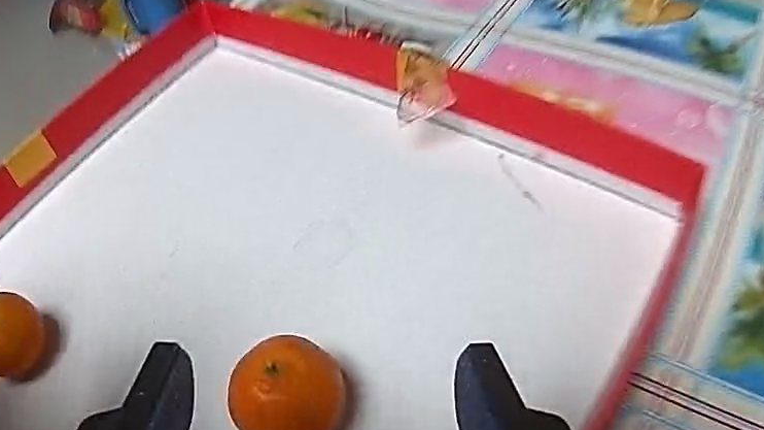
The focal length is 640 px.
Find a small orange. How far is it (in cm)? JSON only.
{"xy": [287, 395], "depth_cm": 16.0}
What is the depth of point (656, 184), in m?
0.20
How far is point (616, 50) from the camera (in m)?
0.27
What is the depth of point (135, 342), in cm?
21.5
